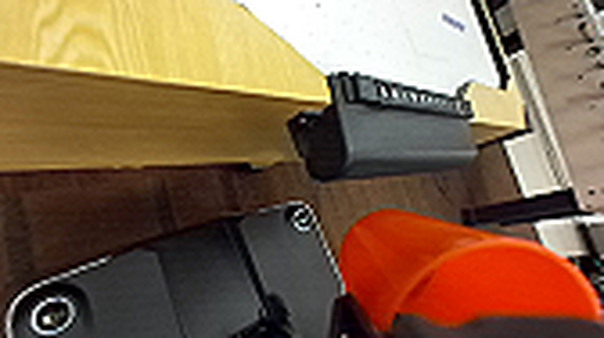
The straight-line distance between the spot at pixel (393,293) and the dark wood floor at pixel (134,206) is 89 cm.
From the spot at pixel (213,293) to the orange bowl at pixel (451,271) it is 61 cm.
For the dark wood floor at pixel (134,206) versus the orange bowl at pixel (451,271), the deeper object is the dark wood floor.
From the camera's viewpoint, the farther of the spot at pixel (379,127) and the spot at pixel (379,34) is the spot at pixel (379,34).
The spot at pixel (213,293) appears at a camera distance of 69 cm.
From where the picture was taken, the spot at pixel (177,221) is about 94 cm away.
